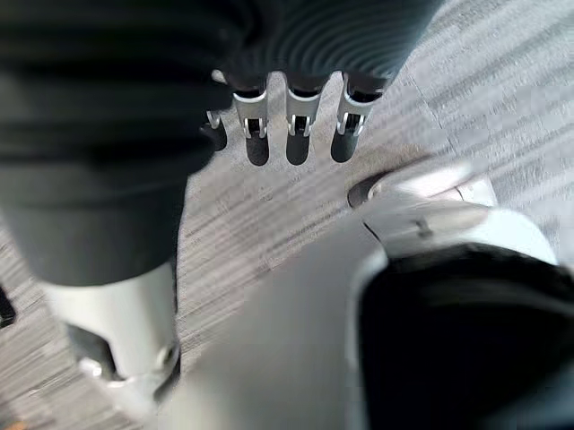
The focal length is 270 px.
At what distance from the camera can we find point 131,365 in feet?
0.225

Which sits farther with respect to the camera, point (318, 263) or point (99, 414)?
point (99, 414)

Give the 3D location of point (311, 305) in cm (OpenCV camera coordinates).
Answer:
(1.4, 3.7, 12.3)

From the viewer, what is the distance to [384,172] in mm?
552

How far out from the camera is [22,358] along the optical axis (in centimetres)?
81.4

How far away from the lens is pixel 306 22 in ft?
0.199

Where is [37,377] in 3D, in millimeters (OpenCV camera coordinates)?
(-748, 470, 820)

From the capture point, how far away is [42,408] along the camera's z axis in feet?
2.771

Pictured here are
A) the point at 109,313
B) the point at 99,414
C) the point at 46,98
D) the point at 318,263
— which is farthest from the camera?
the point at 99,414

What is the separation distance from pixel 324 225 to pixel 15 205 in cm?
54.4

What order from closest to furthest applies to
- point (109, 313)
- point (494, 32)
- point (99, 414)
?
point (109, 313), point (494, 32), point (99, 414)

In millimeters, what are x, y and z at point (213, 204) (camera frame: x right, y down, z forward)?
(-153, -48, 619)

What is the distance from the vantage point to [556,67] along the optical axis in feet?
1.572

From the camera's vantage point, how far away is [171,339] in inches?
2.96

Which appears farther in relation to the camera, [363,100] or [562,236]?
[562,236]

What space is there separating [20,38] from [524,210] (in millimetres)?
709

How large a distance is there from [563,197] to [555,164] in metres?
0.067

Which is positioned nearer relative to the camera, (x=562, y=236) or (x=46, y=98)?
(x=46, y=98)

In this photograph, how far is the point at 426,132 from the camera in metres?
0.527

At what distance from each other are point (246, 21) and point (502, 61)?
0.656m

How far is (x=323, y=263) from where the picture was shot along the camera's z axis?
0.489 feet

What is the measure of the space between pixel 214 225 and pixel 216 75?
46.5 cm

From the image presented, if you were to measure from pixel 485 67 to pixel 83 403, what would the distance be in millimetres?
1313
